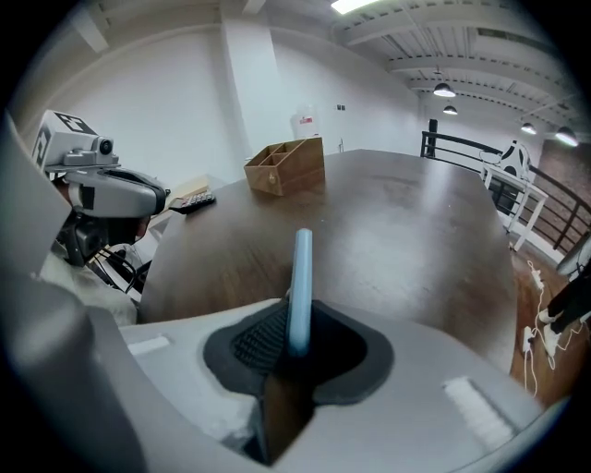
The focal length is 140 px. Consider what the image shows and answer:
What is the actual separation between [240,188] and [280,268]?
37.1 cm

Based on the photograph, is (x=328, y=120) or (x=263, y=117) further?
(x=328, y=120)

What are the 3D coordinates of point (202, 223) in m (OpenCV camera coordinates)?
(-0.204, -0.021, 0.258)

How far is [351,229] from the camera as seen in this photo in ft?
0.555

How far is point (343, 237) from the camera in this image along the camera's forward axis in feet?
0.522

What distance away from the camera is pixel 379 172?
36.1 cm

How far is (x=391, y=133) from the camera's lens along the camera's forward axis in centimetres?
274.1

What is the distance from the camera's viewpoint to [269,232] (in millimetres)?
192

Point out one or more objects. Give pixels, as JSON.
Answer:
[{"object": "knife", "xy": [299, 286]}]

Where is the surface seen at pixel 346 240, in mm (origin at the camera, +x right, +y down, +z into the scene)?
(53, 8, 155)

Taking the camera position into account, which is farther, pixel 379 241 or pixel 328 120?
pixel 328 120

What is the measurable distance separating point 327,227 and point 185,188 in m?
1.117

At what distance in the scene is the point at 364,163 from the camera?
47.9cm

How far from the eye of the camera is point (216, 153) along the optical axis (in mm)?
1310

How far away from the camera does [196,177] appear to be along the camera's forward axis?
4.169 ft

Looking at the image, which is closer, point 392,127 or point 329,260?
point 329,260

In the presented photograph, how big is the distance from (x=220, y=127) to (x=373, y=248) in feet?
6.084

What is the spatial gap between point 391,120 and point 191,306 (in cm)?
443.8
